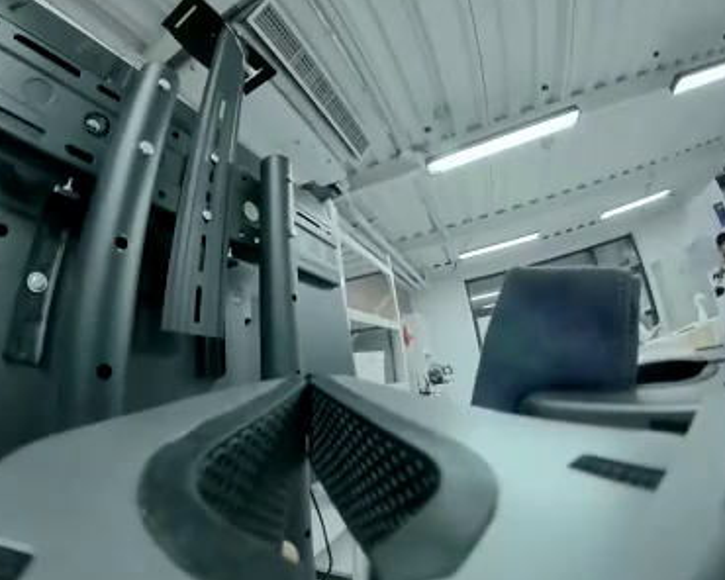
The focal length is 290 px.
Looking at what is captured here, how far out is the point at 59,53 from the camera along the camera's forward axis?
0.132 m

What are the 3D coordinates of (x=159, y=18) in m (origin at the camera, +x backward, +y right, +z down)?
(-0.896, -1.016, -1.406)

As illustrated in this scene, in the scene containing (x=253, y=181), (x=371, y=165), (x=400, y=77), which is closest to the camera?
(x=253, y=181)

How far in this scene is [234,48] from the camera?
0.392 meters

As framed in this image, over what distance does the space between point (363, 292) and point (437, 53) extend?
1758mm

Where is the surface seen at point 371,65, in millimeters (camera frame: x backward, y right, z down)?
(-1483, 109, -1336)

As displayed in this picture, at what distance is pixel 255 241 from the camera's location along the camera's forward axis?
37.6 cm

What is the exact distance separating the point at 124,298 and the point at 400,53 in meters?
1.969

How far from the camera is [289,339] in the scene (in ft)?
1.099

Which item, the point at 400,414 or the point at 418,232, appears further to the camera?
the point at 418,232

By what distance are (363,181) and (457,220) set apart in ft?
5.851

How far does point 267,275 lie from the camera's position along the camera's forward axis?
351 millimetres

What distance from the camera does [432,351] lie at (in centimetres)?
520.4

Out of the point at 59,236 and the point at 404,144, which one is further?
the point at 404,144

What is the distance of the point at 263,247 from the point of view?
0.361 meters

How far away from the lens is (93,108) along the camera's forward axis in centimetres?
17.5

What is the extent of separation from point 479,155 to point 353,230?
135.9cm
